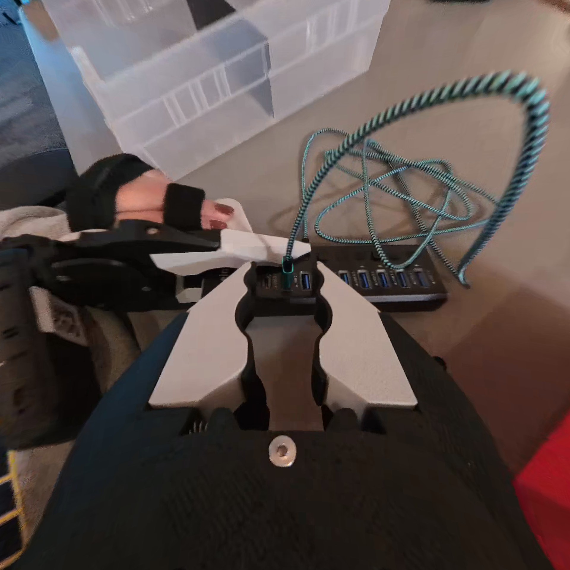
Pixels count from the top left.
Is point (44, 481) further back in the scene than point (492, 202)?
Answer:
No.
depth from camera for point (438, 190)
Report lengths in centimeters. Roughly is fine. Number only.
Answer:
22
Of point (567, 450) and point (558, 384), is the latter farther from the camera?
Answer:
Yes.
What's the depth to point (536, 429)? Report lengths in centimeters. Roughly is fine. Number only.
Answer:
16
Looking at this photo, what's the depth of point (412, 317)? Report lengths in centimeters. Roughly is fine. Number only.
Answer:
19
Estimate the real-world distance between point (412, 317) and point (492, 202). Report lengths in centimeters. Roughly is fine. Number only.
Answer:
13
